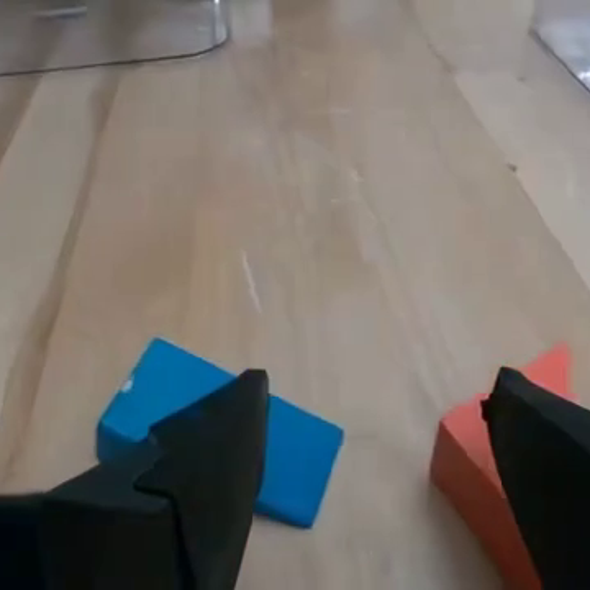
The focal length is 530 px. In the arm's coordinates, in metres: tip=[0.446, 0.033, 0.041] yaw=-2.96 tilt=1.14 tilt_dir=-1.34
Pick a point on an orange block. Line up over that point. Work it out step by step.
Orange block: at (464, 474)
Spot straight below the gripper: (389, 486)
Offset right in the image ~ 0.019 m
Offset up in the image ~ -0.004 m
Image right, in the arm's axes = (cos(yaw), sin(yaw)) = (cos(-2.96), sin(-2.96)) = (-0.984, -0.181)
Image up, in the arm's axes = (-sin(yaw), cos(yaw)) = (0.181, -0.984)
Move = offset right * image right + offset up * image up = 0.019 * (-0.984, -0.181) + (-0.004) * (0.181, -0.984) = (-0.019, 0.000) m
Goal = tip + move = (0.446, 0.033) + (-0.019, 0.000) = (0.427, 0.033) m
Length of the move = sqrt((-0.019)**2 + 0.000**2) = 0.019 m
Lined up already (within 0.02 m)? 0.019 < 0.02, so yes
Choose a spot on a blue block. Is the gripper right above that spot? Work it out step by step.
Blue block: at (176, 377)
Spot straight below the gripper: (389, 486)
Offset right in the image ~ -0.054 m
Offset up in the image ~ 0.020 m
Image right, in the arm's axes = (cos(yaw), sin(yaw)) = (cos(-2.96), sin(-2.96)) = (-0.984, -0.181)
Image up, in the arm's axes = (-sin(yaw), cos(yaw)) = (0.181, -0.984)
Move = offset right * image right + offset up * image up = -0.054 * (-0.984, -0.181) + 0.020 * (0.181, -0.984) = (0.057, -0.010) m
Goal = tip + move = (0.446, 0.033) + (0.057, -0.010) = (0.503, 0.023) m
Length of the move = sqrt(0.057**2 + (-0.010)**2) = 0.058 m
Lined up (within 0.02 m)? 0.058 >= 0.02, so no
